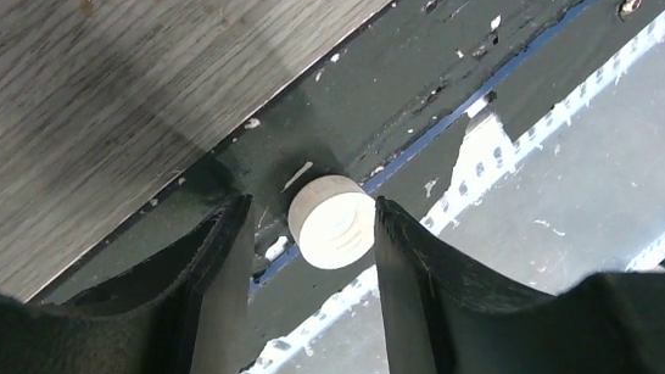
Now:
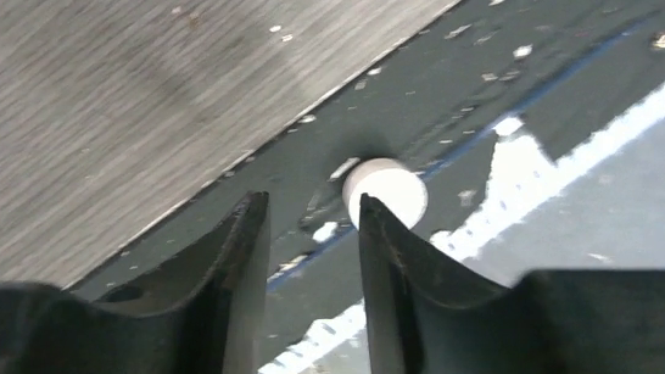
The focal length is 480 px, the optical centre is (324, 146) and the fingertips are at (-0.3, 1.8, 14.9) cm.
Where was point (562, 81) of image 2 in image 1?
[532, 52]
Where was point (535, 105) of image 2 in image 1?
[504, 81]
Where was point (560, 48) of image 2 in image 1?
[534, 15]
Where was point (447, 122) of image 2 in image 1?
[414, 108]
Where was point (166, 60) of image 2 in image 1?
[48, 63]
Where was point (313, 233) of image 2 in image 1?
[265, 250]
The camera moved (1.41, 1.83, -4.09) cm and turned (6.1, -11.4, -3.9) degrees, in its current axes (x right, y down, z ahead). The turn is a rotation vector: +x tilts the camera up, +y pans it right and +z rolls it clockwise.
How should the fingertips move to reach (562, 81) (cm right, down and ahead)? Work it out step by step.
Same point in image 1: (532, 52)
Lens distortion: small
With the camera's turn undone = (532, 52) rotated by (-6.1, 11.4, 3.9) degrees = (659, 116)
Parallax in x = 659 - 562 = 97 px
Pixels from centre = 659 - 324 = 335 px
Depth = (focal length · move right - pixels from centre · move ahead) / parallax = (480 · 1.41 - 335 · (-4.09)) / 97 = (676.8 - (-1370.15)) / 97 = 2046.95 / 97 = 21.1 cm
Right of the camera = (x - centre x) · depth / focal length = (562 - 324) · 21.1 / 480 = 10.5 cm
Down from the camera = (y - centre y) · depth / focal length = (81 - 146) · 21.1 / 480 = -2.9 cm
From the fingertips = (right, down, depth) - fingertips = (10.5, -2.9, 21.1) - (-0.3, 1.8, 14.9) = (10.8, -4.7, 6.2) cm
Between the fingers? no
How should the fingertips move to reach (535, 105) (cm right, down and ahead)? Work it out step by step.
Same point in image 1: (504, 81)
Lens distortion: small
With the camera's turn undone = (504, 81) rotated by (-6.1, 11.4, 3.9) degrees = (624, 146)
Parallax in x = 624 - 535 = 89 px
Pixels from centre = 624 - 324 = 300 px
Depth = (focal length · move right - pixels from centre · move ahead) / parallax = (480 · 1.41 - 300 · (-4.09)) / 89 = (676.8 - (-1227)) / 89 = 1903.8 / 89 = 21.4 cm
Right of the camera = (x - centre x) · depth / focal length = (535 - 324) · 21.4 / 480 = 9.4 cm
Down from the camera = (y - centre y) · depth / focal length = (105 - 146) · 21.4 / 480 = -1.8 cm
From the fingertips = (right, down, depth) - fingertips = (9.4, -1.8, 21.4) - (-0.3, 1.8, 14.9) = (9.7, -3.6, 6.5) cm
Between the fingers? no
